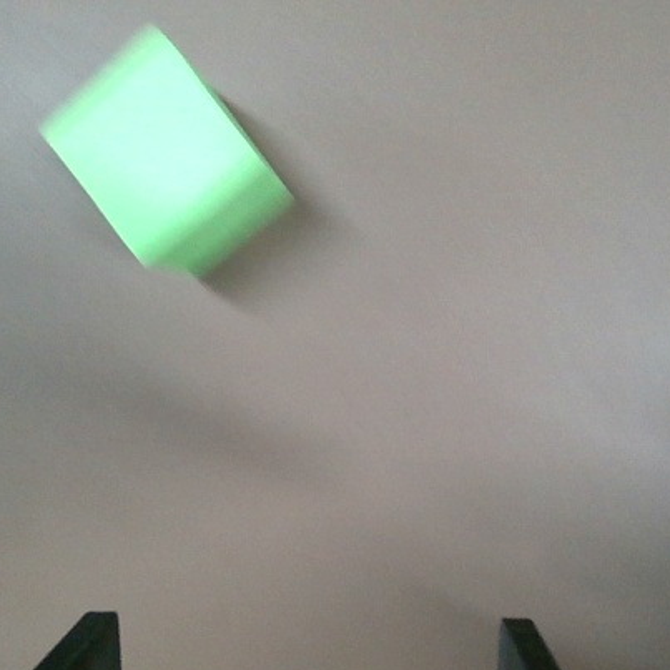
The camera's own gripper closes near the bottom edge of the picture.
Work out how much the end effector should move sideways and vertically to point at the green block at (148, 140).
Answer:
left by 0.065 m / up by 0.154 m
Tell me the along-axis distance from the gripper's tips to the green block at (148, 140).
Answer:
0.089 m
